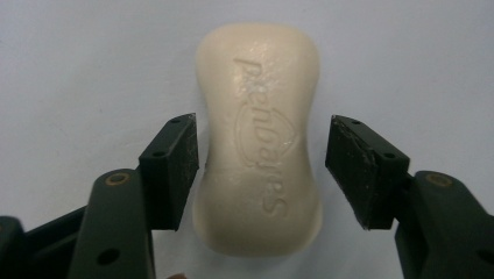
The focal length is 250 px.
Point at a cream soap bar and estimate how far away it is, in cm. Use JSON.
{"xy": [258, 214], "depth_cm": 9.0}
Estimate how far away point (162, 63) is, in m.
0.123
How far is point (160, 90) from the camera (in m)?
0.122
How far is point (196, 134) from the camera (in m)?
0.103
